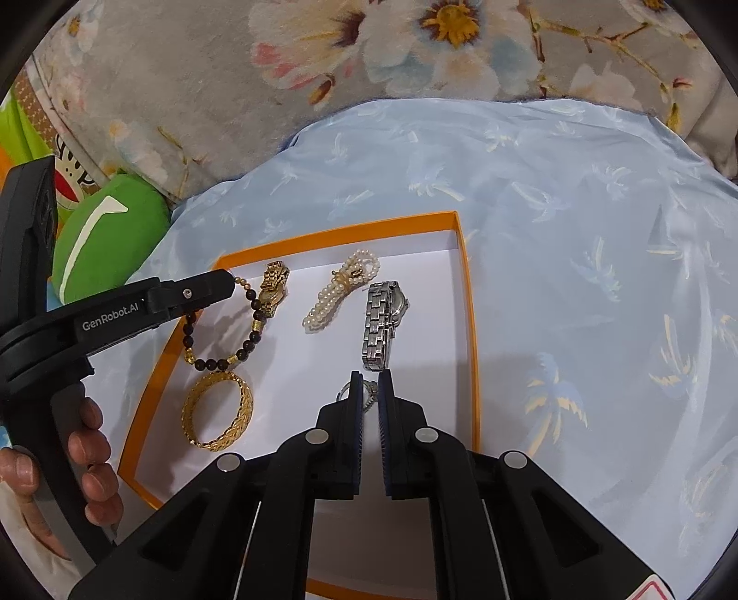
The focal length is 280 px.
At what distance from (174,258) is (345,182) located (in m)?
0.266

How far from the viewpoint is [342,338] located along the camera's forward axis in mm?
172

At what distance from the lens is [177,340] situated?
0.184 m

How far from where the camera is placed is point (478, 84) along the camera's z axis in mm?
258

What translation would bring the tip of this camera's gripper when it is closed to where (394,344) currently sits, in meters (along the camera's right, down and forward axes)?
(0.012, -0.018, 0.028)

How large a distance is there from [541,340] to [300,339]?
145 mm

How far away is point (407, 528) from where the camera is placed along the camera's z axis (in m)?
0.095

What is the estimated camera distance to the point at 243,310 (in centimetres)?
21.6

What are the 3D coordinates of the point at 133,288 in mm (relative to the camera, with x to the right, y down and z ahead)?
(-101, -9, 90)

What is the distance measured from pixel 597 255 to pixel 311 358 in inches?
8.04

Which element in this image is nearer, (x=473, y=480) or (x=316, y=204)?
(x=473, y=480)

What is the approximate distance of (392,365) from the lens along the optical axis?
0.149 m

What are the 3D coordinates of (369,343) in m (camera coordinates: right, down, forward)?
(-0.001, 0.017, 0.150)

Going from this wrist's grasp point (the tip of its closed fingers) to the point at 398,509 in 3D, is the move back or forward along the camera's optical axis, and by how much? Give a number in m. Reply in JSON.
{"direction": "back", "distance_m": 0.027}

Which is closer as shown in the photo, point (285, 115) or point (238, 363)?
point (238, 363)

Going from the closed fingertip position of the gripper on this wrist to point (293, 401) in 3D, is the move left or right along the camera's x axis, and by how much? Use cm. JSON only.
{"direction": "left", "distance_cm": 4.5}

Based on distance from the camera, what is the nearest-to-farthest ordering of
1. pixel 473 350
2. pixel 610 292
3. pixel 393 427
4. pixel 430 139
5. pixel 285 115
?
pixel 393 427 < pixel 473 350 < pixel 610 292 < pixel 430 139 < pixel 285 115

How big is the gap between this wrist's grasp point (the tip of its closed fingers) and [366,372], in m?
0.023

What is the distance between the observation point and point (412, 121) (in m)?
0.272

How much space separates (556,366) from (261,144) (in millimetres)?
482

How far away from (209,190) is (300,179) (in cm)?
23.9

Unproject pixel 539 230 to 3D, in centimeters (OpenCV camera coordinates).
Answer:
(12.2, -5.8, 17.6)

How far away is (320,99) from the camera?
0.313 metres

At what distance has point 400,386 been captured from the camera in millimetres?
141

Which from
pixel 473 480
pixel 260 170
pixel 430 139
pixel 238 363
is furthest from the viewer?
pixel 260 170

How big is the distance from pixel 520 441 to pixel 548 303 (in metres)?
0.081

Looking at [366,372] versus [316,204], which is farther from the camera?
[316,204]
